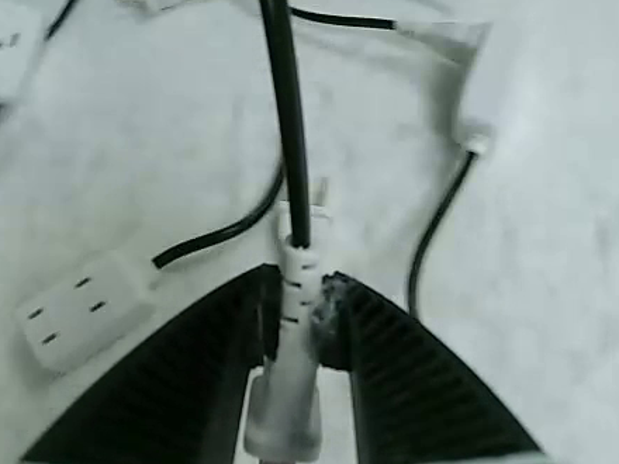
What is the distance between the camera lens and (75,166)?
11.87 inches

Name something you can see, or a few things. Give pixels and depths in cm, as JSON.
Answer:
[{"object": "white plug", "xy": [282, 395], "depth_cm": 13.3}]

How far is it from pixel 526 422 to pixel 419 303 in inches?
2.27

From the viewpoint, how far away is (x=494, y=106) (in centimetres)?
25.3

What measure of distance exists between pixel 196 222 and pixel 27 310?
79 millimetres

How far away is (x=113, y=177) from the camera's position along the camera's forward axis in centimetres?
29.6

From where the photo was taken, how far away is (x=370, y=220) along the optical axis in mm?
268

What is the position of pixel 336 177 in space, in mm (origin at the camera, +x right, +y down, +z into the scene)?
(12, -24, 278)

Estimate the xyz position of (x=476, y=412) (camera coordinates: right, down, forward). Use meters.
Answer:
(0.025, 0.027, 0.094)

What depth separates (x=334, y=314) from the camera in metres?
0.128

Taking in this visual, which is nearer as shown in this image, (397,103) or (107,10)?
(397,103)

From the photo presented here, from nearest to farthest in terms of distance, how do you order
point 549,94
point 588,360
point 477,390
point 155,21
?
point 477,390, point 588,360, point 549,94, point 155,21

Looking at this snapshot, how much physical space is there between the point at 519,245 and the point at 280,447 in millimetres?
153

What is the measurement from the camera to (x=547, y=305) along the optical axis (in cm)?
24.4

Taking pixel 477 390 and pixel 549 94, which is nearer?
pixel 477 390

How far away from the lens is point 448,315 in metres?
0.249

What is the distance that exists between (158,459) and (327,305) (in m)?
0.051

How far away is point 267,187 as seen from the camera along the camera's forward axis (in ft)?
0.924
